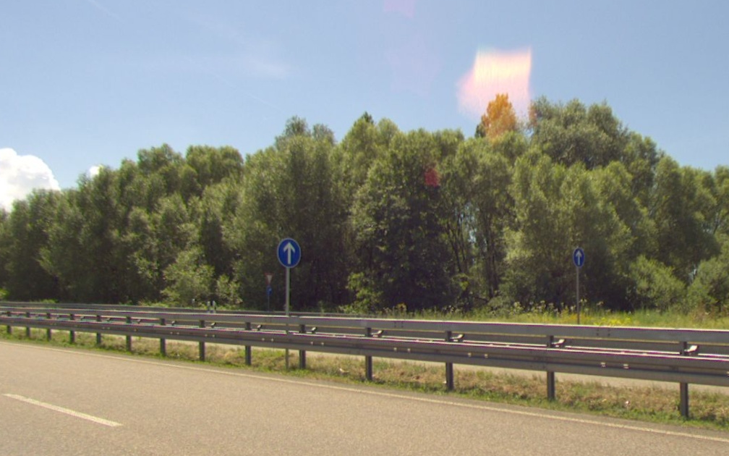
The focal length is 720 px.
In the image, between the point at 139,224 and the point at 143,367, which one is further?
the point at 139,224

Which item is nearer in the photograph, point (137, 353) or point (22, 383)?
point (22, 383)

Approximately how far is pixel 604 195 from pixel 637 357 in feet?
119

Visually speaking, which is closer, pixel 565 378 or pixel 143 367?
pixel 565 378

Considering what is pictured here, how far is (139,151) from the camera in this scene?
72.2 meters

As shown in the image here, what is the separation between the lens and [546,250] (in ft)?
142

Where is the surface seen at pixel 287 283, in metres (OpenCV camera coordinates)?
(-5.39, 3.88, 52.40)

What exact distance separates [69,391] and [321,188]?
4002 cm

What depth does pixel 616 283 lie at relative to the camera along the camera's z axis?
39.6m

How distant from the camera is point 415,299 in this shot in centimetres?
4283

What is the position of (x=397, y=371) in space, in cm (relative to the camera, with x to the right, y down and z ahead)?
(61, 258, 1320)

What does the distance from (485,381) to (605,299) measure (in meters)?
29.7

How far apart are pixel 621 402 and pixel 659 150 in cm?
5498

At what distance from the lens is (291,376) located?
13.1 metres

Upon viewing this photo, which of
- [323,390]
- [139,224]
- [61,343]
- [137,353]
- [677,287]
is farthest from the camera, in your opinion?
[139,224]

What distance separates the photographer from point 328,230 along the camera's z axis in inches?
2183

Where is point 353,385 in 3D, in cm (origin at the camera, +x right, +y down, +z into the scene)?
(-17, 246, 1153)

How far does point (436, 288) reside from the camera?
140 ft

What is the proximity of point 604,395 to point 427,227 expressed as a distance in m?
33.5

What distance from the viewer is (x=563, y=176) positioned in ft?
139

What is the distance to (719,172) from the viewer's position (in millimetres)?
68319

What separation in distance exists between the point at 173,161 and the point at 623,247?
4550 cm

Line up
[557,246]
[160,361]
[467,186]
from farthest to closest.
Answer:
[467,186]
[557,246]
[160,361]
